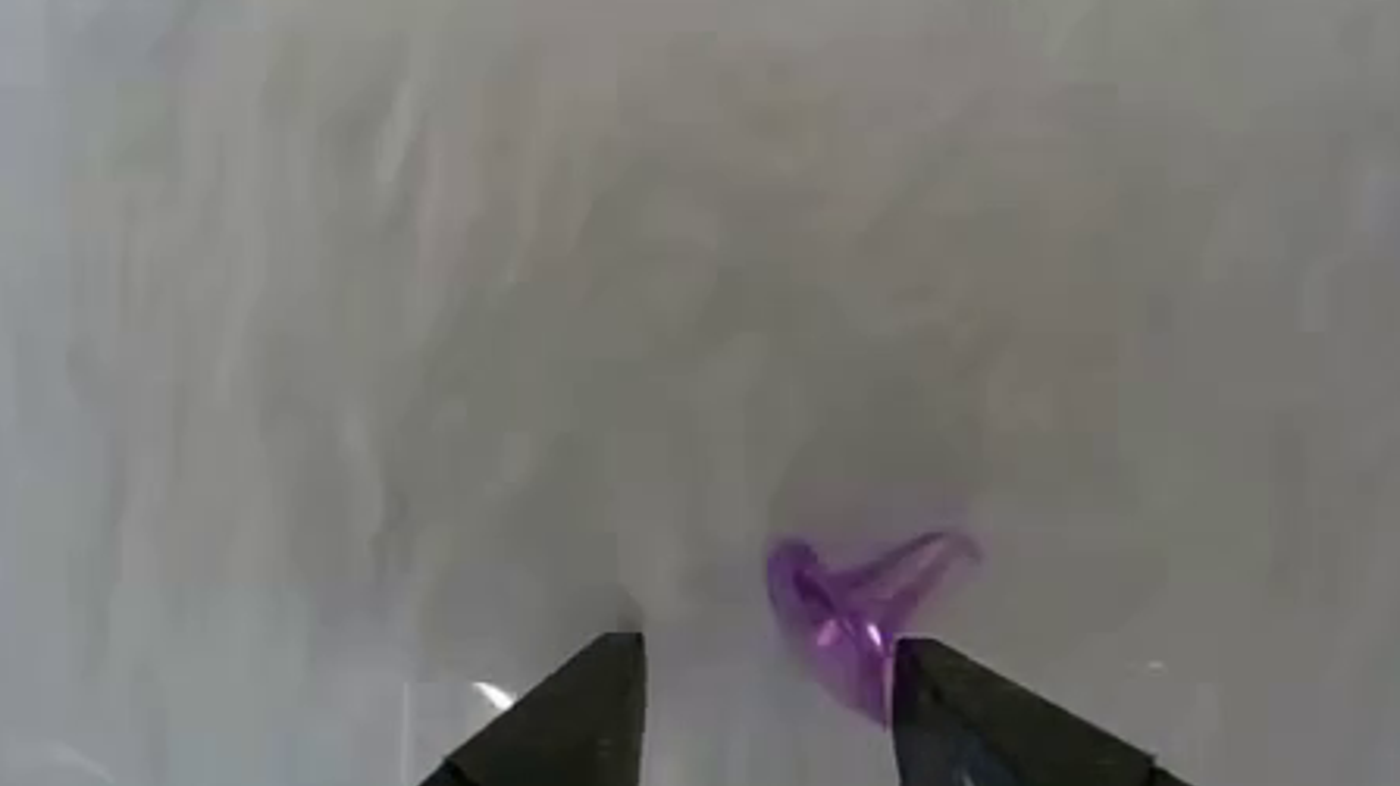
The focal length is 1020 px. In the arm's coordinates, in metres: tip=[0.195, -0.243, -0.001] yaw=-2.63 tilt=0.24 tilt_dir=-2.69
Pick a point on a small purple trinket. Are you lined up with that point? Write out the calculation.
Small purple trinket: pixel (865, 596)
Where the gripper would land: (758, 664)
Error right in the image ≈ 0.013 m
Error up in the image ≈ 0.007 m
Image right, in the arm's axes = (cos(yaw), sin(yaw)) = (cos(-2.63), sin(-2.63)) = (-0.872, -0.490)
Image up, in the arm's axes = (-sin(yaw), cos(yaw)) = (0.490, -0.872)
Move = error right · image right + error up · image up = 0.013 · (-0.872, -0.490) + 0.007 · (0.490, -0.872) = (-0.008, -0.012) m
Goal = tip + move = (0.195, -0.243) + (-0.008, -0.012) = (0.187, -0.255) m
Distance to move = √((-0.008)² + (-0.012)²) = 0.014 m
Lined up (within 0.02 m)? 0.014 < 0.02, so yes
